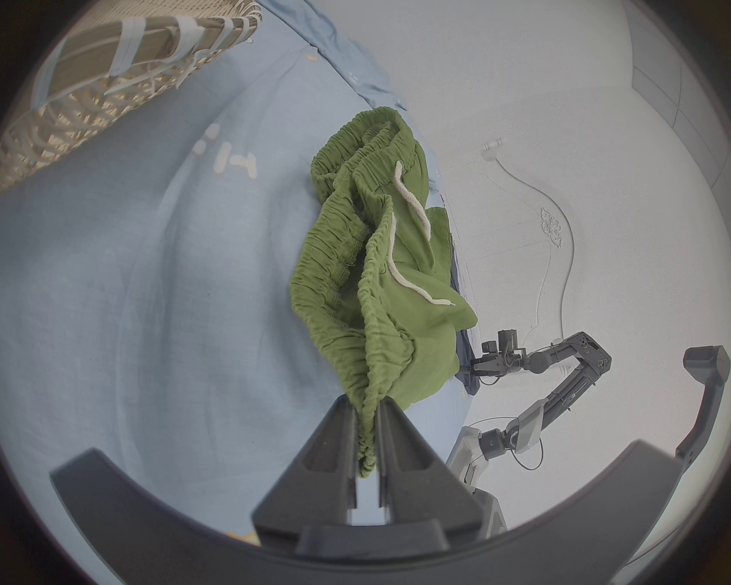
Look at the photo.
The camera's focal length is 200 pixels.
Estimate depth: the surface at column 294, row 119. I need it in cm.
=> ~16.1 centimetres.
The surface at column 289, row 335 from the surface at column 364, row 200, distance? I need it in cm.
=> ~9.9 centimetres.
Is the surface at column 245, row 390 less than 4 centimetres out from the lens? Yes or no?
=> No.
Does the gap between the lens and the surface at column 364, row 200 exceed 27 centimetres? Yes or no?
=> No.
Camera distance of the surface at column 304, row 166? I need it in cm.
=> ~16.3 centimetres.
